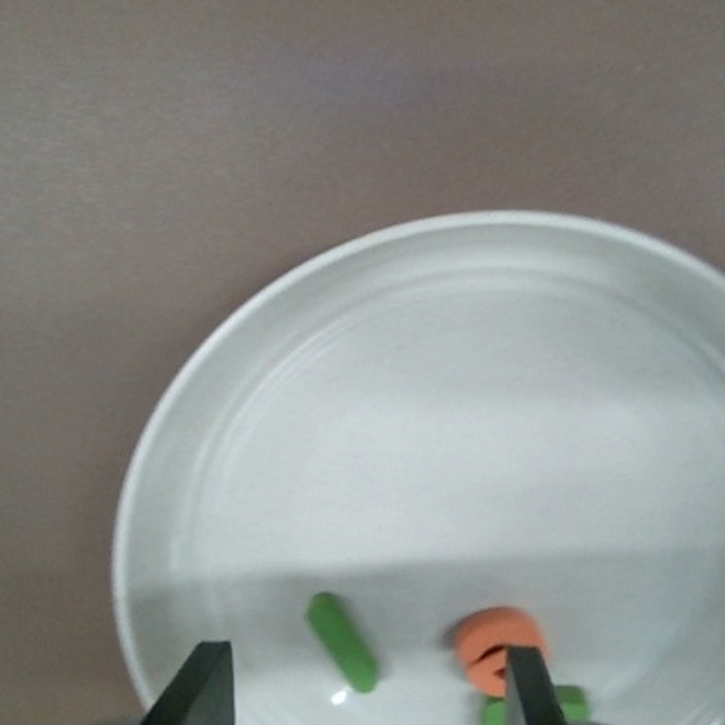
Input: Looking at the image, how far left or right of the fingertips is the beige plate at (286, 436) in cm?
Output: I'd say 2.6 cm to the left.
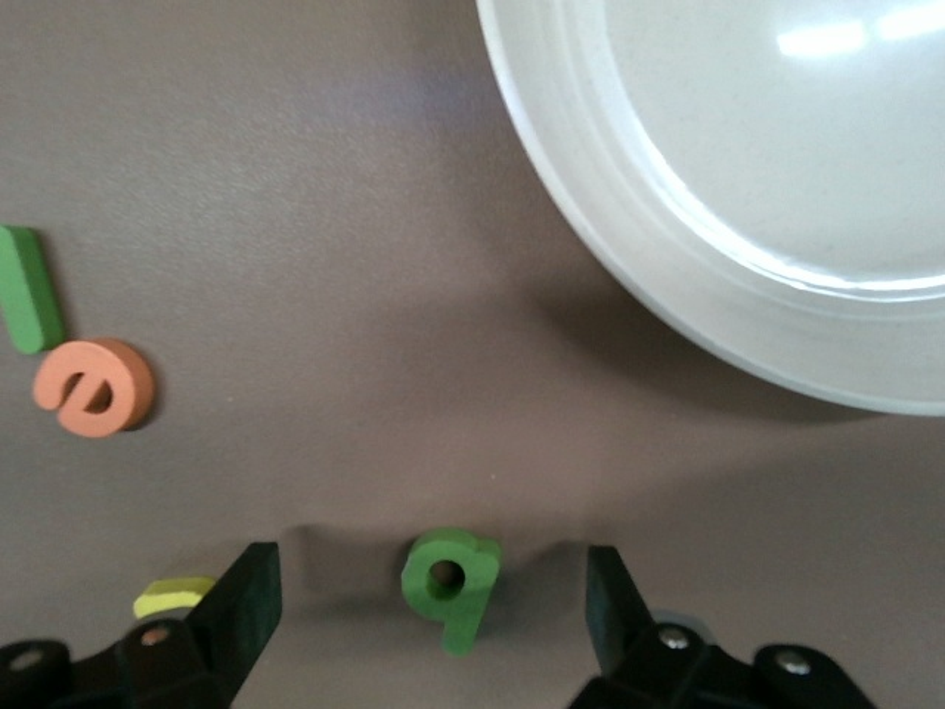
Input: Looking at the image, how far left or right of the fingertips is the beige plate at (591, 223) in cm?
Output: I'd say 3.3 cm to the right.
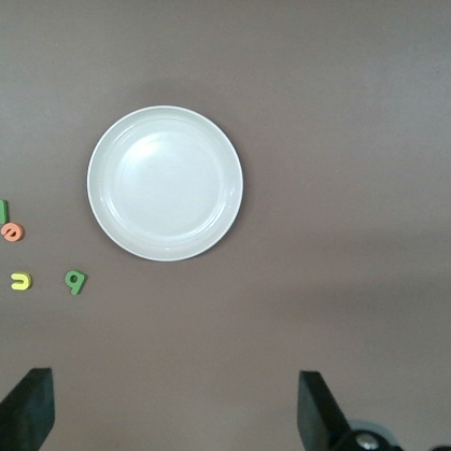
Input: Looking at the image, how far left or right of the fingertips is the beige plate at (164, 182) in cm?
Output: I'd say 4.2 cm to the left.
